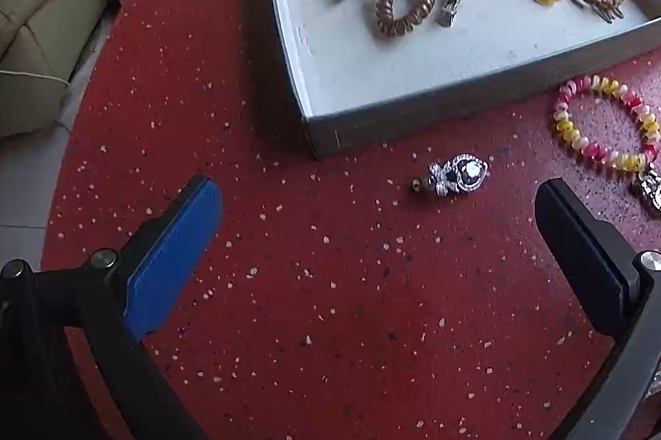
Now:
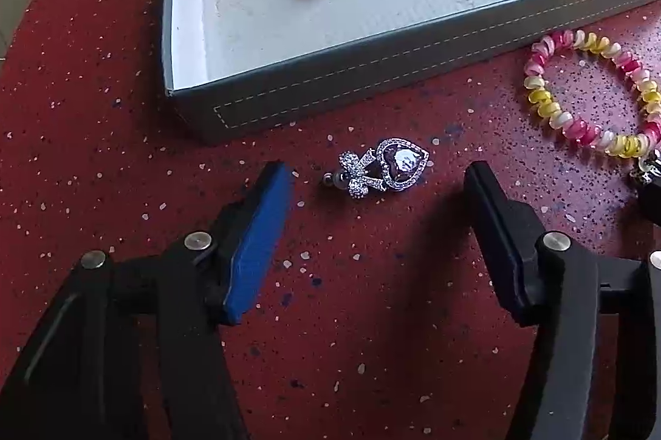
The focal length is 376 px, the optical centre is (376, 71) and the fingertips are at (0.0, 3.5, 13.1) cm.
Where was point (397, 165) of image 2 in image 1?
[466, 174]
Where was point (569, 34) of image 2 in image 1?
[588, 78]
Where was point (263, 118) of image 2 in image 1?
[365, 140]
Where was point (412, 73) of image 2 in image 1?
[473, 109]
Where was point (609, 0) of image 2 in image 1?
[619, 51]
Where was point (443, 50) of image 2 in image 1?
[495, 92]
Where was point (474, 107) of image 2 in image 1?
[517, 133]
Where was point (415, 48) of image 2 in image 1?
[476, 92]
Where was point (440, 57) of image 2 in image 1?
[492, 97]
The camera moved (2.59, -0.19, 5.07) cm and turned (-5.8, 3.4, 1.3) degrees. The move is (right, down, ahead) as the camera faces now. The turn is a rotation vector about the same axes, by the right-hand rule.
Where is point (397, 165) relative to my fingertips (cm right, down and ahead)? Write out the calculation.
In image 1: (466, 174)
Lens distortion: too large to triangulate
Depth: about 12.2 cm
Right of the camera = (x - centre x) * depth / focal length = (397 - 376) * 12.2 / 376 = 0.7 cm
Down from the camera = (y - centre y) * depth / focal length = (165 - 71) * 12.2 / 376 = 3.0 cm
Offset = (right, down, depth) - fingertips = (0.7, 3.0, 12.2) - (0.0, 3.5, 13.1) = (0.7, -0.5, -0.9) cm
Is that point where the fingertips would close? yes
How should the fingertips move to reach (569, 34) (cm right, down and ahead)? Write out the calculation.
In image 1: (588, 78)
Lens distortion: too large to triangulate
Depth: about 15.5 cm
Right of the camera: about 8.8 cm
Down from the camera: about -1.7 cm
Offset = (right, down, depth) - fingertips = (8.8, -1.7, 15.5) - (0.0, 3.5, 13.1) = (8.8, -5.2, 2.4) cm
Is that point where the fingertips would close? no
